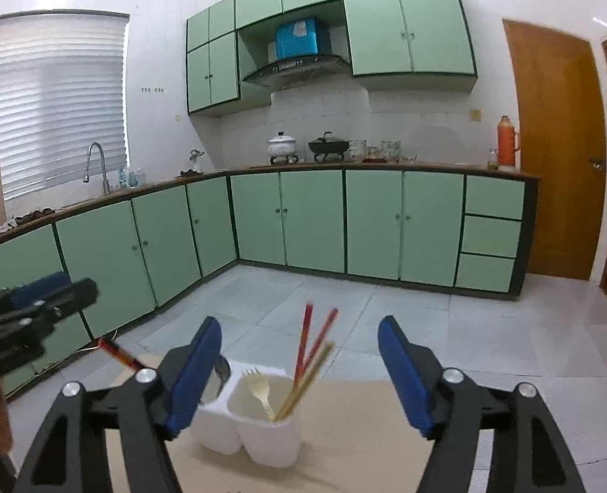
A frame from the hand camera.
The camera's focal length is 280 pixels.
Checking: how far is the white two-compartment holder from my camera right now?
24 centimetres, roughly.
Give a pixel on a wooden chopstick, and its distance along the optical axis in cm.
307,380, 22 centimetres
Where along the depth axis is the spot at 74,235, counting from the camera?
The spot at 74,235 sits about 105 centimetres away.
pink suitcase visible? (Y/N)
N.
